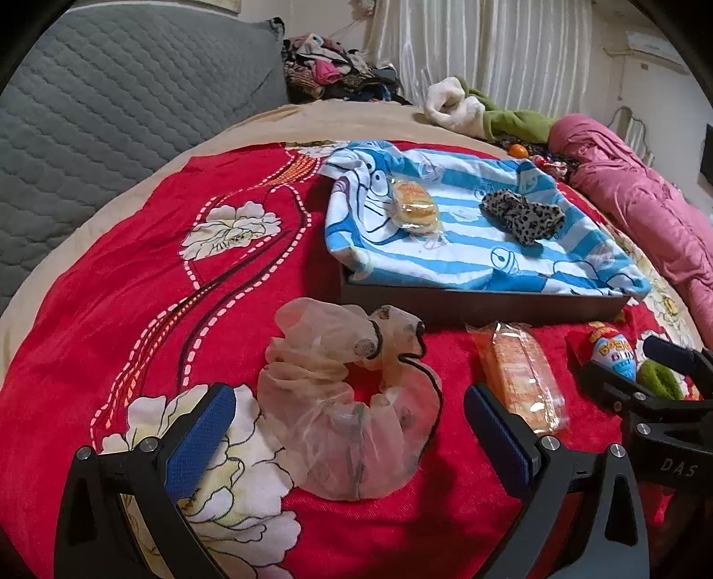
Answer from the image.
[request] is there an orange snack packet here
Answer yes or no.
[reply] yes
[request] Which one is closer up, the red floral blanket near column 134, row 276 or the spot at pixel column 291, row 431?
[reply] spot at pixel column 291, row 431
